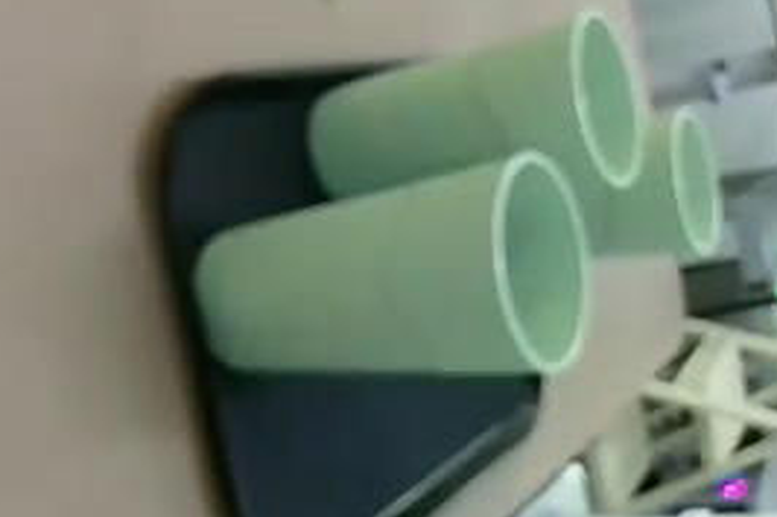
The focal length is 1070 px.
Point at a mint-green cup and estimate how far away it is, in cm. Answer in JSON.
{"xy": [454, 273], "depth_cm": 39.0}
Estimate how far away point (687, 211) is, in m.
0.636
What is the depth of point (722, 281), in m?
2.648
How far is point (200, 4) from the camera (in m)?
0.503
